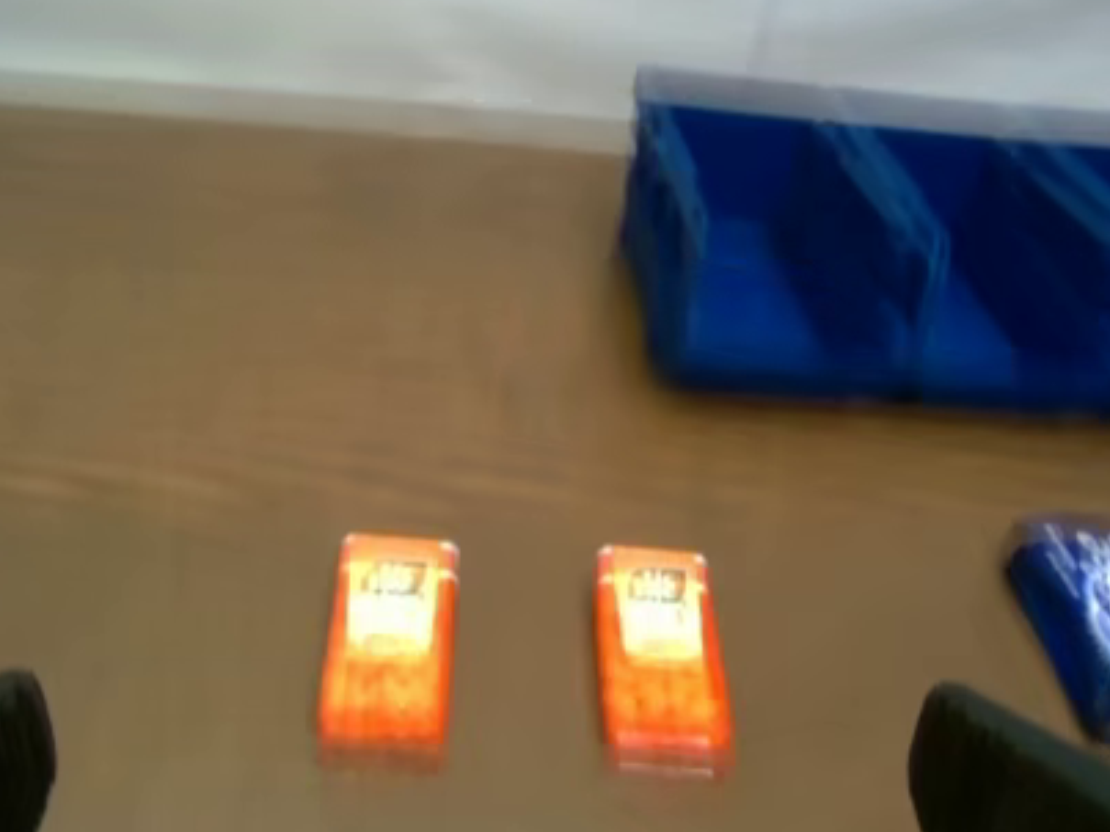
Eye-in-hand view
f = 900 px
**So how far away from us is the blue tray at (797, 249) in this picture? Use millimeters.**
Depth: 461 millimeters.

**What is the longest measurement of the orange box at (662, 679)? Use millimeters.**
around 72 millimeters

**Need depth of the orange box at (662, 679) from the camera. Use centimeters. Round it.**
27 centimeters or so.

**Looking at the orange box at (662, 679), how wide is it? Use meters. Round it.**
It measures about 0.04 meters.

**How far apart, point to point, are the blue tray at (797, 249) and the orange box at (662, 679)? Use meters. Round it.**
My estimate is 0.27 meters.

